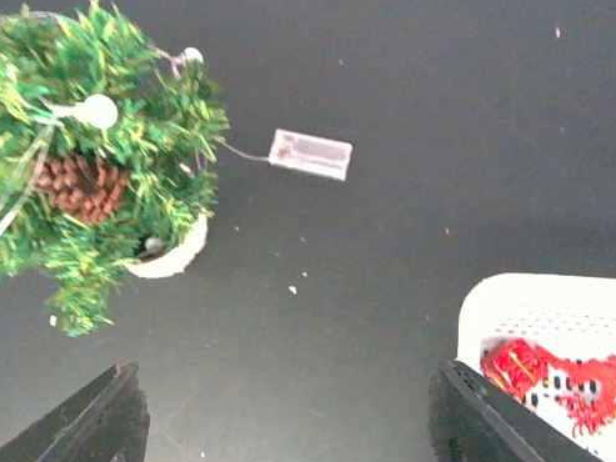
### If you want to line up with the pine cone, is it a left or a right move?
left

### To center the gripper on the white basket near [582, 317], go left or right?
right

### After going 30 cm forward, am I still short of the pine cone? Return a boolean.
false

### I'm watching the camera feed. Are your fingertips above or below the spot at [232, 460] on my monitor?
above

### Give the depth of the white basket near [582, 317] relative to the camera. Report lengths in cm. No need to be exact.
roughly 37 cm

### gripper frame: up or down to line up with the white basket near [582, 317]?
down

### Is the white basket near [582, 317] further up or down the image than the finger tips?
up

